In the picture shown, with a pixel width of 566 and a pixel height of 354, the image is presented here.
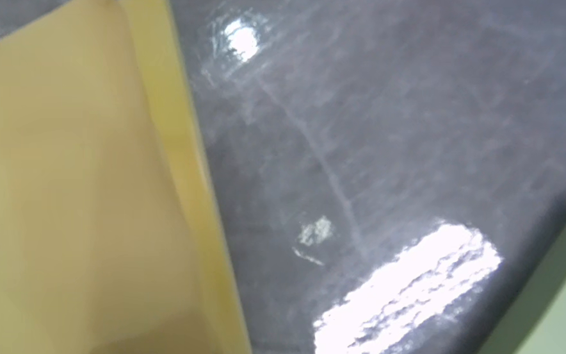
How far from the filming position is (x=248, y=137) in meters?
0.107

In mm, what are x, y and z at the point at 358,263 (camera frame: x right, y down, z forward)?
(16, 19, 114)

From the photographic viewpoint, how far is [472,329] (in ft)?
0.394

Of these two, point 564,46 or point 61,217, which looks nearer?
point 61,217

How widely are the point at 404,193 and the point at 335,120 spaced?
0.074ft

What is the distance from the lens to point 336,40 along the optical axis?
0.354 ft

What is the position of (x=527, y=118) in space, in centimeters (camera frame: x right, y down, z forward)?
(5.1, -1.3, 11.7)

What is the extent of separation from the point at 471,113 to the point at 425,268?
0.115 ft

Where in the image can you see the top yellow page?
[28, 192]

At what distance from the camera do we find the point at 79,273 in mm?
97

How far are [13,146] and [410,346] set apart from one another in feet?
0.349

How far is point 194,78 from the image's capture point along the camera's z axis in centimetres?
10.3

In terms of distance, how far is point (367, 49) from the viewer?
0.358ft

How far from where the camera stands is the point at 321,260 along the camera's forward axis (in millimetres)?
113

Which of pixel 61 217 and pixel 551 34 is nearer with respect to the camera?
pixel 61 217

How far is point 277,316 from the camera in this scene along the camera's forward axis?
0.112 meters

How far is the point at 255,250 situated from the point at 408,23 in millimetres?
61
